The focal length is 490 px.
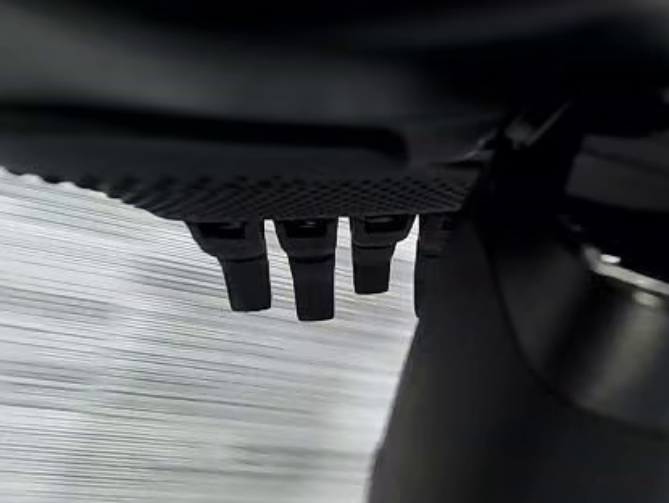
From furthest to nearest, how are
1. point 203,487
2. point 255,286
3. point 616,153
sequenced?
point 203,487 → point 255,286 → point 616,153

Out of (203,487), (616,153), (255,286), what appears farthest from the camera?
(203,487)

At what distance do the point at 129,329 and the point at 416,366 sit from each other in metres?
0.540

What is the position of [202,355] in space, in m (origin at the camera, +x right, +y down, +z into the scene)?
(-0.148, 0.118, 0.563)

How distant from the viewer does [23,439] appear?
525 millimetres

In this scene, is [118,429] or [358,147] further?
[118,429]

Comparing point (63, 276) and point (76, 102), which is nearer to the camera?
point (76, 102)

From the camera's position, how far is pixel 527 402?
0.206 feet

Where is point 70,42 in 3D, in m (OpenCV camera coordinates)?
(-0.028, -0.022, 0.055)

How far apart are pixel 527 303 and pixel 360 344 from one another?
1.766 ft

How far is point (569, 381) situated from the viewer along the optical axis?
6.0 cm

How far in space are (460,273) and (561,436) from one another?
25 mm

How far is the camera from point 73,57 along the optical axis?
0.057 metres

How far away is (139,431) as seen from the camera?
54.1 centimetres

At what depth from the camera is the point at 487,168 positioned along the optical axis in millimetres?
70

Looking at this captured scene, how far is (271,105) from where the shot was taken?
0.062 meters

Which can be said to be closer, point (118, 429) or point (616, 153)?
point (616, 153)

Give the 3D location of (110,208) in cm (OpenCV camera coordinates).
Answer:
(-25.4, -4.8, 58.0)

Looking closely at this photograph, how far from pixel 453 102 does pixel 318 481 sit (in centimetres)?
56.7

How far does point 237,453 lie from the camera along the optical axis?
0.548 metres

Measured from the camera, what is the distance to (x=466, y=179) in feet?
0.266

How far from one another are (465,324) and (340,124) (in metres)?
0.033
